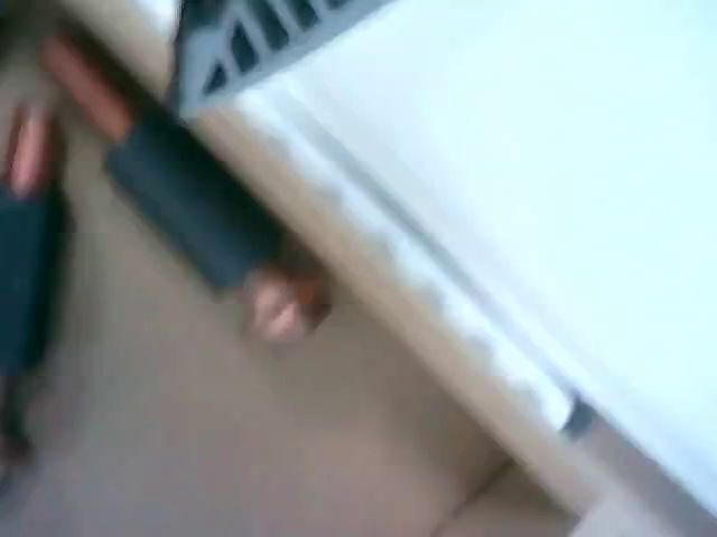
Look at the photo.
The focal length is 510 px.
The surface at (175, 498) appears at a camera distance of 22.9 cm.
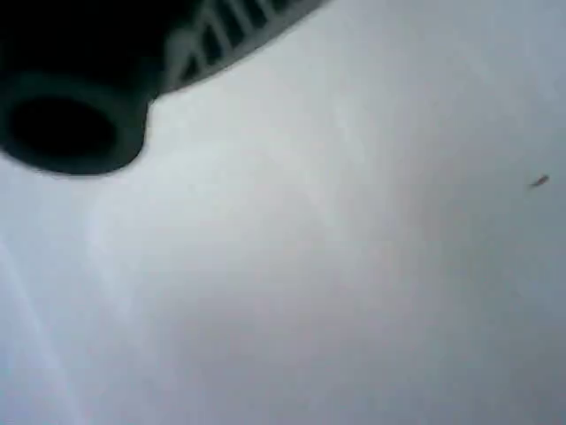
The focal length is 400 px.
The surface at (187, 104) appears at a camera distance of 19.7 cm.
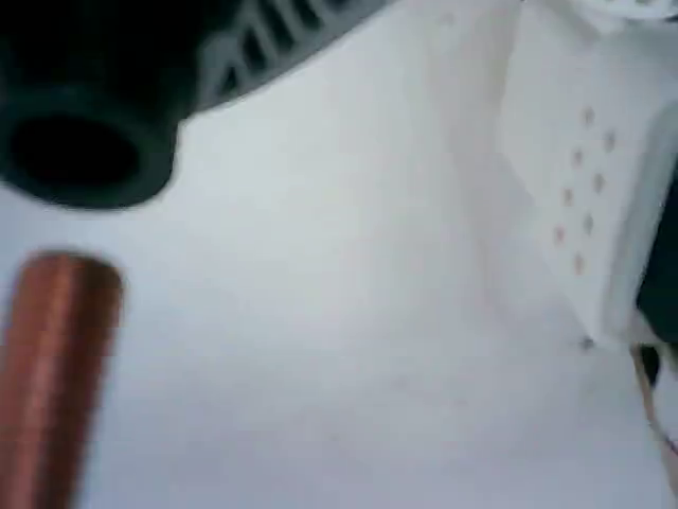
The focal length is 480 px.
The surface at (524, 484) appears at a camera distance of 21.3 cm.
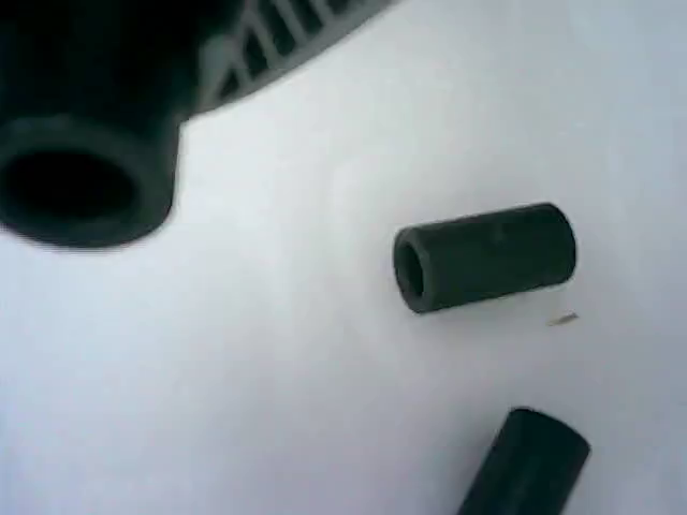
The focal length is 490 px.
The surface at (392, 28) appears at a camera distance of 20.7 cm.
